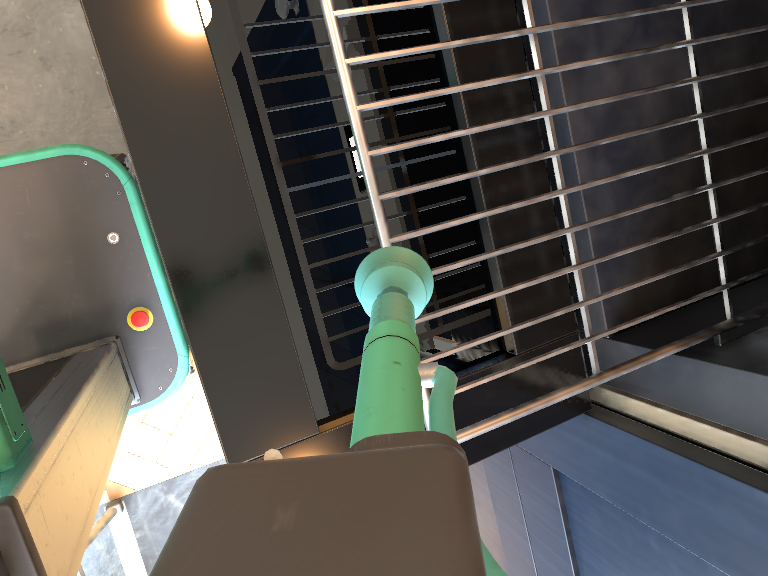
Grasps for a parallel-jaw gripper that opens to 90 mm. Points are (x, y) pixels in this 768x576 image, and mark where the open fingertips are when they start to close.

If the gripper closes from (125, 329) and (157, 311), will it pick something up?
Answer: Yes

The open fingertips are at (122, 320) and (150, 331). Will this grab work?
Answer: No

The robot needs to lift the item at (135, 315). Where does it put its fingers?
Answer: [[126, 312], [154, 324]]

